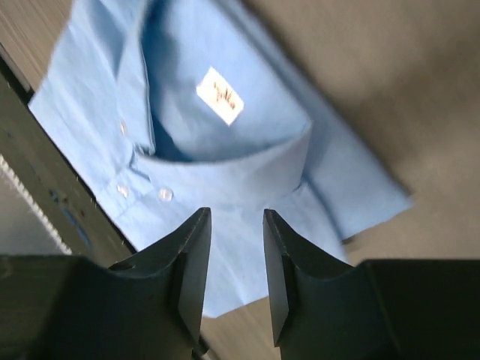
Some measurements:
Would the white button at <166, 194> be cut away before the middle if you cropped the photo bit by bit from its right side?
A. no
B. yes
A
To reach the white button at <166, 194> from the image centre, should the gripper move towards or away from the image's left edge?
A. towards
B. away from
A
